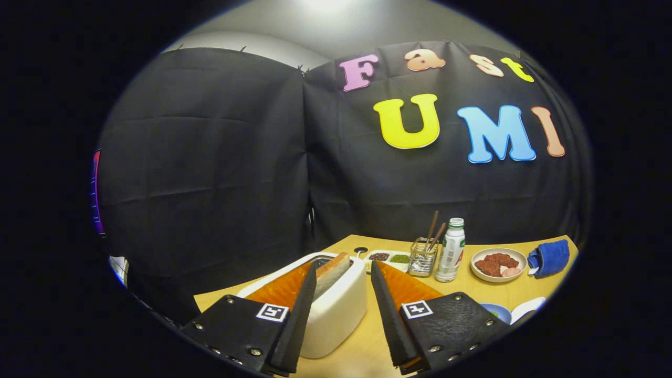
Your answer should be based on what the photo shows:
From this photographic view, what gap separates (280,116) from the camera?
88.6 centimetres

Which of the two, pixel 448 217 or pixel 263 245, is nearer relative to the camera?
pixel 448 217

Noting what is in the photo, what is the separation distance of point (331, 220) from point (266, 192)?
419mm

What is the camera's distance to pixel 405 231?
0.760 metres

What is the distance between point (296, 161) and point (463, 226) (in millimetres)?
924

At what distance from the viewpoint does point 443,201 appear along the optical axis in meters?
0.651

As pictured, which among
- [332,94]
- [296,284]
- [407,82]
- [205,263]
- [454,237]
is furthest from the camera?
[332,94]

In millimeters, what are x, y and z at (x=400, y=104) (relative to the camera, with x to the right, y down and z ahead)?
(298, -531, 722)

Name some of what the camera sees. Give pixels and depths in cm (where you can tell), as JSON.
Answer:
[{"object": "white toaster", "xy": [336, 310], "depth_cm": 16.2}, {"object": "table", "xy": [520, 294]}]

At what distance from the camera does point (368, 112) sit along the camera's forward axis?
82.6cm

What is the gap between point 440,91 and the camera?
584 millimetres

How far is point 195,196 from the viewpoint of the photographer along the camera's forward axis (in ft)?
1.795

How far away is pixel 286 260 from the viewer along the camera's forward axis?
912 mm

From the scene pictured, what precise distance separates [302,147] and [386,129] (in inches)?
20.86

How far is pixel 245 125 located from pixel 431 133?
3.006 ft

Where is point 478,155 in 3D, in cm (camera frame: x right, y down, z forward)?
(58.0, -19.8, 53.8)

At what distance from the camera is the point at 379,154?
0.814 m

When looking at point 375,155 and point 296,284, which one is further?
point 375,155
